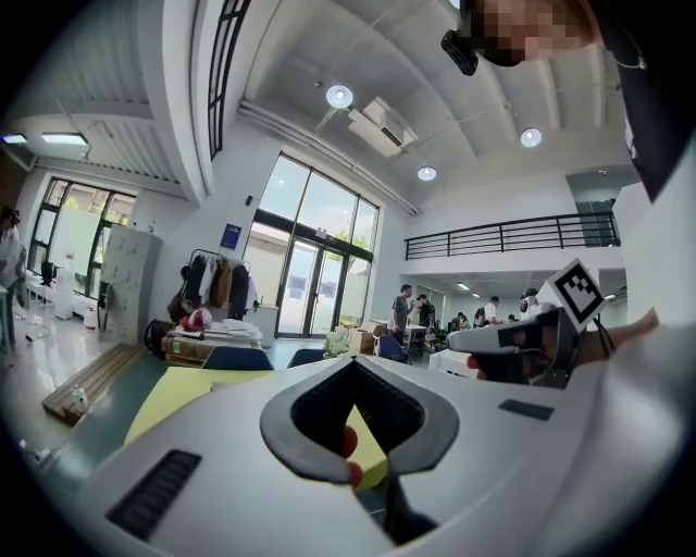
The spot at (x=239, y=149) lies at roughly 2.58 metres from the camera.
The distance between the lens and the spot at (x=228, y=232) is 2.60 metres.
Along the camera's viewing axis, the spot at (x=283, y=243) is 3.56 metres out.
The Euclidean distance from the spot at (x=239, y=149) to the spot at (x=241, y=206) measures 1.36 metres.
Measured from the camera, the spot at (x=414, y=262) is 5.18 metres away.
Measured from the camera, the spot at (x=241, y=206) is 2.74 metres away.
